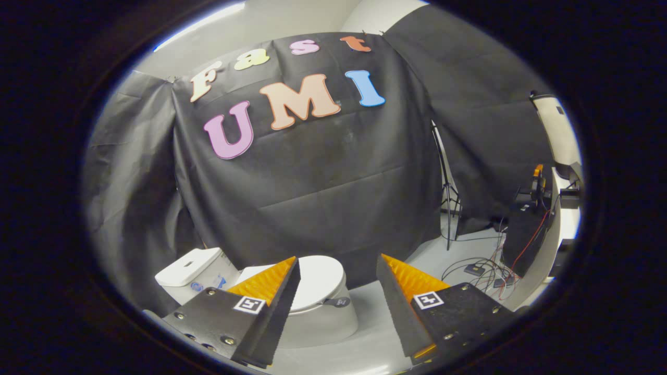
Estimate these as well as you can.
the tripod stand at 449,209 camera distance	96.1 centimeters
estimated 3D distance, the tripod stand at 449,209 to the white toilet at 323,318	102.6 centimeters
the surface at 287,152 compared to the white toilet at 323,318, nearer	The white toilet at 323,318
